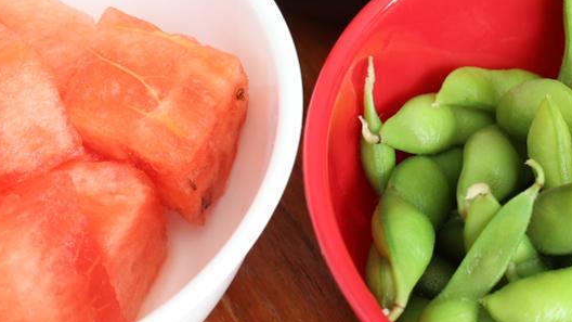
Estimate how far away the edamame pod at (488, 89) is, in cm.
38.3
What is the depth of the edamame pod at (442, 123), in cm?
37.4
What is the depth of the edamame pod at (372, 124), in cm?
37.1
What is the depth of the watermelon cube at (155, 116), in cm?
36.2
